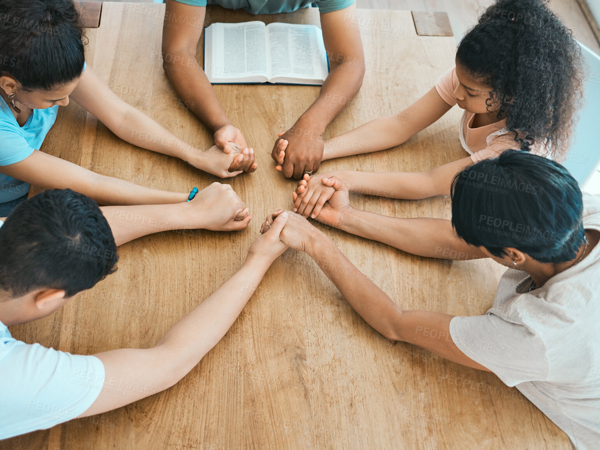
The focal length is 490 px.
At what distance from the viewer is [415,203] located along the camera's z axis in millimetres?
1259

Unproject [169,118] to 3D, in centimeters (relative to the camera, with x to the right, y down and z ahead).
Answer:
(-36, -30, 136)

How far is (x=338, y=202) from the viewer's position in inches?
47.7

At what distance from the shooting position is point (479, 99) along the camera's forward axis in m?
1.17

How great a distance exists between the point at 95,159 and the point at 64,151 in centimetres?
8

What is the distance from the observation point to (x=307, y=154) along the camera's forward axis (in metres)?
1.25

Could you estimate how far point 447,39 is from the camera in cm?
158

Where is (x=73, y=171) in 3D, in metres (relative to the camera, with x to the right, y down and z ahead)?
(-0.53, -0.13, 1.15)

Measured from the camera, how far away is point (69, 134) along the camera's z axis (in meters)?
1.29

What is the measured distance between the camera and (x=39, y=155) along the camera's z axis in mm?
1131

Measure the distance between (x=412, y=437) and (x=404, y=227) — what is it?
0.47 metres

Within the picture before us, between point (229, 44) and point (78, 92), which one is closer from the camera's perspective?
point (78, 92)

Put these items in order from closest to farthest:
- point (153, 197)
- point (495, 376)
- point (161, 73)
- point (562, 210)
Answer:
1. point (562, 210)
2. point (495, 376)
3. point (153, 197)
4. point (161, 73)

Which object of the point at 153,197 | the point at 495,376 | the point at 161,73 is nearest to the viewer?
the point at 495,376

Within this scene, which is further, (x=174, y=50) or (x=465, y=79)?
(x=174, y=50)

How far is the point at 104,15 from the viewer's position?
1.53m

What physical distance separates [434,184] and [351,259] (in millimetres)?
300

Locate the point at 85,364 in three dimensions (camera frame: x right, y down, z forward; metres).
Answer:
(-0.35, 0.23, 0.80)

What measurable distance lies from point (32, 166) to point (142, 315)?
447 millimetres

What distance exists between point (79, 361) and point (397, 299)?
646mm

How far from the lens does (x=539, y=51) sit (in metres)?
1.12

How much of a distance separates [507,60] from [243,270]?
0.76 metres

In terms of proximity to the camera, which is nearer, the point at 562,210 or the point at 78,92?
the point at 562,210
